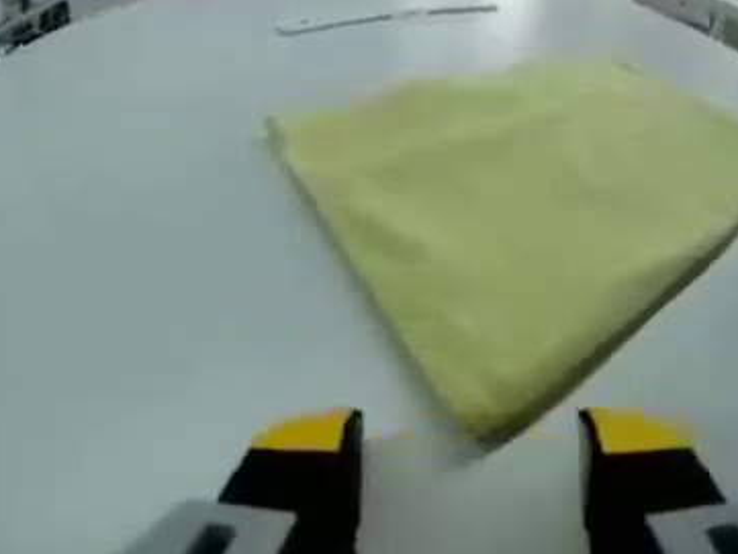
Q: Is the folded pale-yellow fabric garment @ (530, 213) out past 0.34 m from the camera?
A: no
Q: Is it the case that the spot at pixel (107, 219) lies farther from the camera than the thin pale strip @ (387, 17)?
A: no
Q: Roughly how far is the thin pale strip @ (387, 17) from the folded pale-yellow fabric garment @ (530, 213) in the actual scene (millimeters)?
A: 375 mm
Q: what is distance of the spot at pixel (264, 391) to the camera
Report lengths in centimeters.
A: 15.3 cm
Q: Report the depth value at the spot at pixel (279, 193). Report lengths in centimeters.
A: 22.7 cm
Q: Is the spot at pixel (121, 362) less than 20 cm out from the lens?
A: yes
